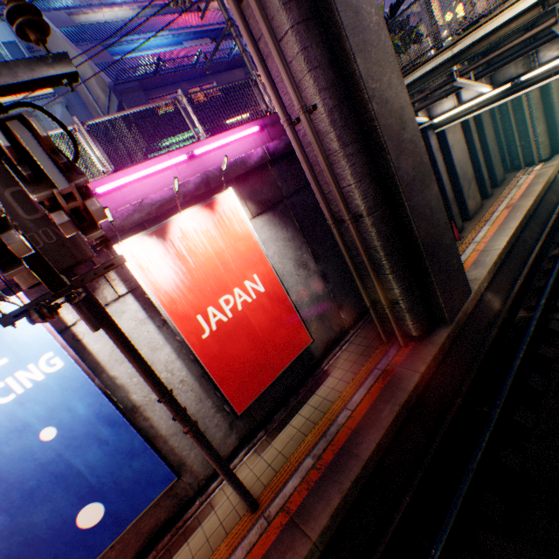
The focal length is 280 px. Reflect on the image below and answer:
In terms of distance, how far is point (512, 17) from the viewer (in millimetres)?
5949

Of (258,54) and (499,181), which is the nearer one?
(258,54)

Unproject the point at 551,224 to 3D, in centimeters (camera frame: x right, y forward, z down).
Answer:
(1115, 1145, -227)

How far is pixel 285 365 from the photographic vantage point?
699 centimetres

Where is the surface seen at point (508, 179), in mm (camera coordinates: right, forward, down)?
(11856, 14453, -5172)

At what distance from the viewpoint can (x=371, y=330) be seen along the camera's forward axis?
890 cm

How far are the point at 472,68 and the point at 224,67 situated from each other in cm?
1664

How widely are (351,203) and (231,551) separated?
24.4ft

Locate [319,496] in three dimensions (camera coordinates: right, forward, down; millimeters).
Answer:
(749, 5266, 4089)

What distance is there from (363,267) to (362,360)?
2640 mm

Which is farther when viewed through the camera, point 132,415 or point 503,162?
point 503,162

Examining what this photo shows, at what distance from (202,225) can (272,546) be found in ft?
20.0

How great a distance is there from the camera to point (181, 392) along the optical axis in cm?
623

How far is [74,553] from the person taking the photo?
4598 mm

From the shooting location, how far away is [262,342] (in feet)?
21.8

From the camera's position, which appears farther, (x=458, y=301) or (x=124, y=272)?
(x=458, y=301)

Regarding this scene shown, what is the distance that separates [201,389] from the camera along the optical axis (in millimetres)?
6480

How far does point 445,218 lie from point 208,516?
359 inches

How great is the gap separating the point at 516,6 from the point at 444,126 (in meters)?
5.12

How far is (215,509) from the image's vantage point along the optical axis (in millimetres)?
6047

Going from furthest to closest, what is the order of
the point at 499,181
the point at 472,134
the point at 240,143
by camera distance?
1. the point at 499,181
2. the point at 472,134
3. the point at 240,143

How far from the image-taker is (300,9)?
5352 millimetres

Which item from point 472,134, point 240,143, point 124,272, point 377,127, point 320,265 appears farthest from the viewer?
point 472,134
